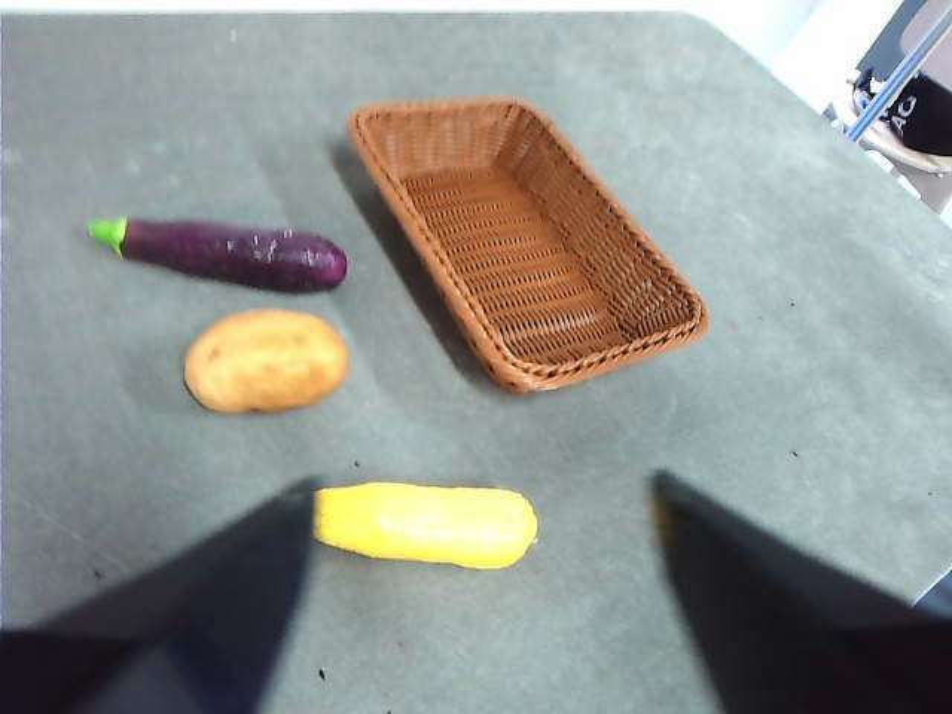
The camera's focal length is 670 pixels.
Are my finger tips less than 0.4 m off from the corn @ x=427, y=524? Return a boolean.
true
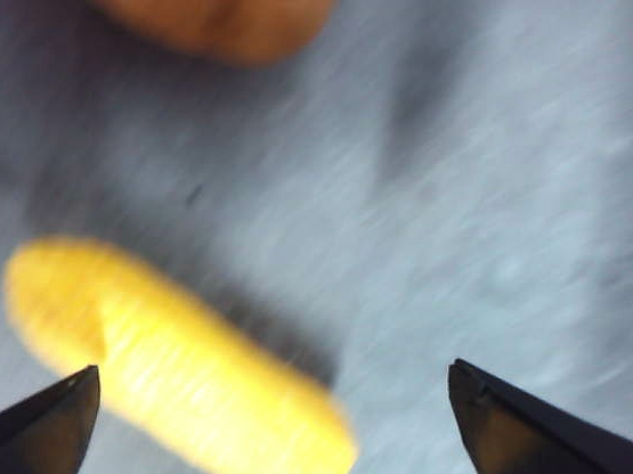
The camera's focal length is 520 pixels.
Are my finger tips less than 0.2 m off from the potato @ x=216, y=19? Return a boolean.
true
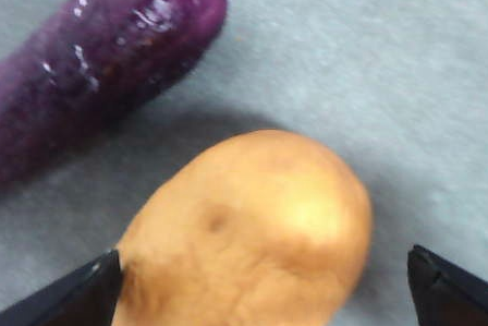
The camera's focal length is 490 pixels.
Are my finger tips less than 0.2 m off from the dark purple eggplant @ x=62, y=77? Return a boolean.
true
